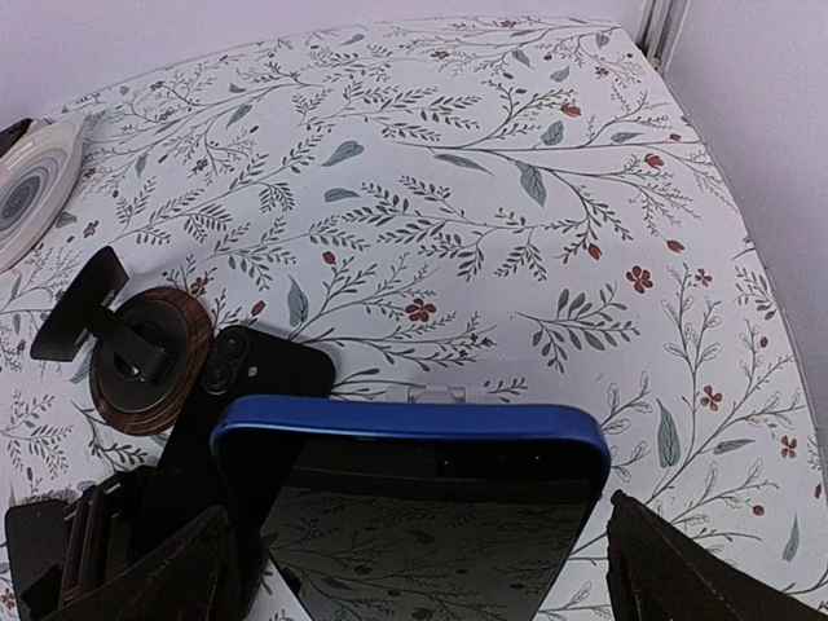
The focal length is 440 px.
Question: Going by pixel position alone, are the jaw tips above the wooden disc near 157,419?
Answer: no

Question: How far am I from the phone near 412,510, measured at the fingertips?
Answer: 3 cm

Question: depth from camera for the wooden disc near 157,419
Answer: 21 cm

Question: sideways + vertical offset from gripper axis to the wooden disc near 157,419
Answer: left 14 cm and down 6 cm

